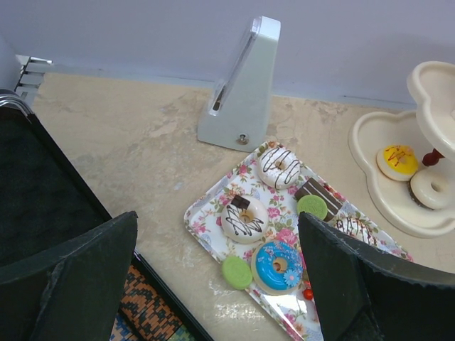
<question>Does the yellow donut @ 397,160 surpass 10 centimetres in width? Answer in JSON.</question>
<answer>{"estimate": false}</answer>
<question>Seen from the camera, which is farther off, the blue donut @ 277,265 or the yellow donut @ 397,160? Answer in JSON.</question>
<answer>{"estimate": "yellow donut"}</answer>
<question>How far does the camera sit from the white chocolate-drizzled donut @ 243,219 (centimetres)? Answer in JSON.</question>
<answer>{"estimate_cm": 38.1}</answer>
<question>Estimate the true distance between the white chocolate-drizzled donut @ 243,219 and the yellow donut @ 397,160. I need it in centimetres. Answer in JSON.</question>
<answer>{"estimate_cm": 29.6}</answer>
